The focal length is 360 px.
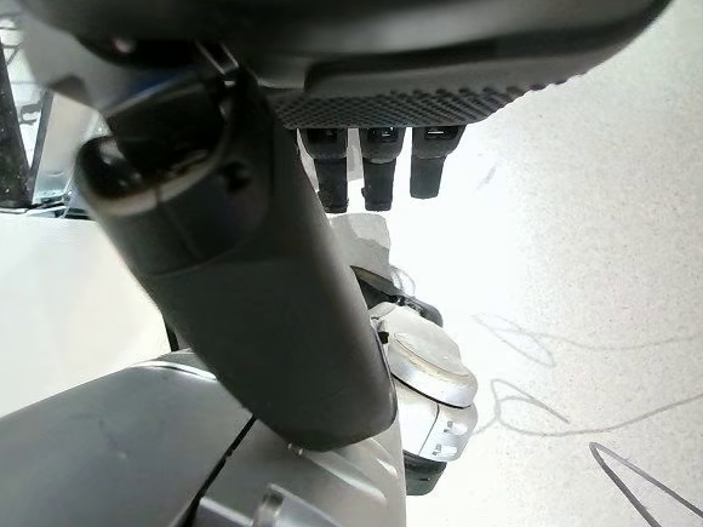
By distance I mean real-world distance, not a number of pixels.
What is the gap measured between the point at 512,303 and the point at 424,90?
661 millimetres

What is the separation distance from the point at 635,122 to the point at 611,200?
0.135 m

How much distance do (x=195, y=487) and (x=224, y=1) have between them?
8.4 cm

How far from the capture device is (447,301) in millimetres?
671

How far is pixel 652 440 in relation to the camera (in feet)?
2.052

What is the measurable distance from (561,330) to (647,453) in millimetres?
261

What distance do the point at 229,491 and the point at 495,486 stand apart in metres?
0.758

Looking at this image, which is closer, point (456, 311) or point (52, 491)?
point (52, 491)

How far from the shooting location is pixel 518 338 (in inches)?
25.78

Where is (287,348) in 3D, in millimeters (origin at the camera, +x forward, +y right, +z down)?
(71, -12, 17)

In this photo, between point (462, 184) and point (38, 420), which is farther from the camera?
point (462, 184)

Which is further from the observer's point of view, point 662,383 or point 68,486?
point 662,383

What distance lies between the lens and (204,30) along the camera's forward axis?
45 millimetres

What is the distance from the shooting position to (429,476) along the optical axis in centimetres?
27.5

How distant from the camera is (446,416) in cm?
26.9

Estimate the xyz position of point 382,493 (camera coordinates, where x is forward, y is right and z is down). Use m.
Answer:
(0.096, 0.008, 0.062)

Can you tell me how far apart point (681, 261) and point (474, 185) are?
365mm

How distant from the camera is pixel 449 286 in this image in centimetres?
67.1

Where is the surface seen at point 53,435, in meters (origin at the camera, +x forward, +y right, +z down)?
(0.073, -0.061, 0.035)

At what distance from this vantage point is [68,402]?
8.5 centimetres

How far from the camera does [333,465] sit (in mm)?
96
